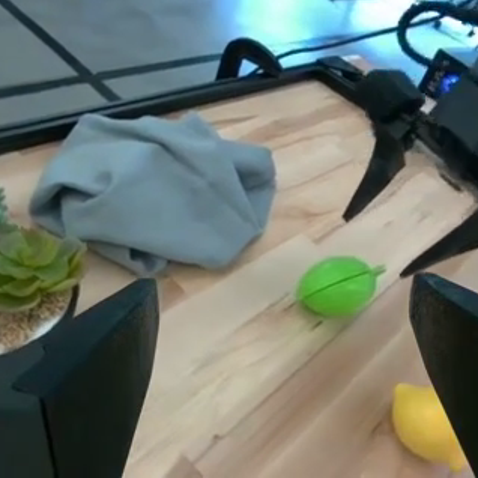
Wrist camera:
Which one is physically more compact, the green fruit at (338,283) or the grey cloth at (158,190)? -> green fruit
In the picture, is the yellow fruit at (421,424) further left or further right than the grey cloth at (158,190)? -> right
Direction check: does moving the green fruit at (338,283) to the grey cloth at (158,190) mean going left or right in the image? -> left
